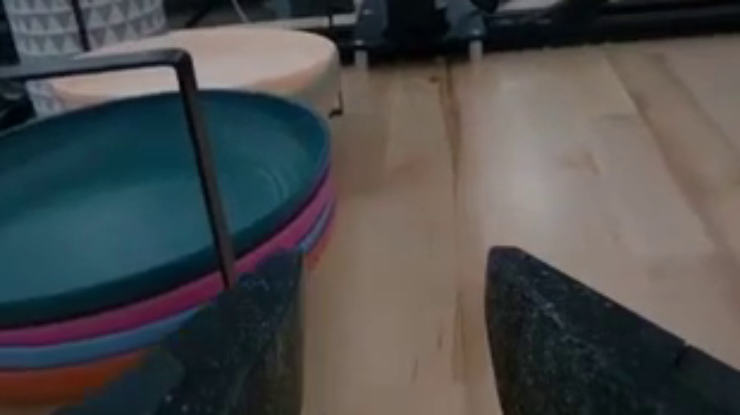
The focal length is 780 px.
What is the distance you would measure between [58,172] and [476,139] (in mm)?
310

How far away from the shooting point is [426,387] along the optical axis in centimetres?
35.6

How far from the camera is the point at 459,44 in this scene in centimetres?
75.2

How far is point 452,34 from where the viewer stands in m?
0.744

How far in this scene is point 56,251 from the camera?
1.187 ft

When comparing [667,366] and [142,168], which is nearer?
[667,366]

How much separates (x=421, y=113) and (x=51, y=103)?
1.039 feet

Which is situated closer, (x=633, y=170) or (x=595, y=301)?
(x=595, y=301)

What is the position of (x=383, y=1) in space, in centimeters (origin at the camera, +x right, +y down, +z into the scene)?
(1.2, -19.5, 71.7)

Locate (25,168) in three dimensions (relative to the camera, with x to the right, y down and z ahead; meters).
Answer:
(-0.175, -0.020, 0.383)

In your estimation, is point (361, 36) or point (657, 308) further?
point (361, 36)

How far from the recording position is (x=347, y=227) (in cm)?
48.1

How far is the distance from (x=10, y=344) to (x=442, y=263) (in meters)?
0.243

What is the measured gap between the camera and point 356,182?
1.757 ft

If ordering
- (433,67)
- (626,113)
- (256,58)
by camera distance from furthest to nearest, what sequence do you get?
1. (433,67)
2. (626,113)
3. (256,58)

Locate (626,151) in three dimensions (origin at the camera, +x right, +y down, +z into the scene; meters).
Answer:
(0.180, -0.040, 0.549)

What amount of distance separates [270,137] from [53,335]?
16.7 cm

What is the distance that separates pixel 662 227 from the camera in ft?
1.506

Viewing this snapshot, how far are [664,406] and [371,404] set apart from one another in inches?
11.53

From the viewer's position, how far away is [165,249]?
35.9 cm

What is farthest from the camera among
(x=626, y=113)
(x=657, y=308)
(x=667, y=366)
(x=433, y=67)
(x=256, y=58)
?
(x=433, y=67)

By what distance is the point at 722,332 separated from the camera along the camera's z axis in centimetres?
37.7

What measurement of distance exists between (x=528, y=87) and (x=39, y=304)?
50.1 cm
